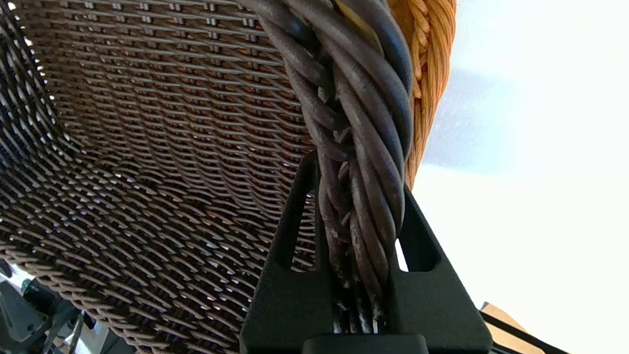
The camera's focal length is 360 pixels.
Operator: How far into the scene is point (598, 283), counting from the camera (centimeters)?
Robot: 31.7 cm
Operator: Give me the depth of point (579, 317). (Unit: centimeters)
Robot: 33.7 cm
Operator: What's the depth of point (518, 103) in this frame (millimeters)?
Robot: 275 mm
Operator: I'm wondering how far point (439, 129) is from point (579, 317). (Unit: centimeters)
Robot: 22.6 cm
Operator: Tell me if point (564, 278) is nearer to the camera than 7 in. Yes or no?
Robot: no
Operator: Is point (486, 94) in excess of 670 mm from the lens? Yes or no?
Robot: no
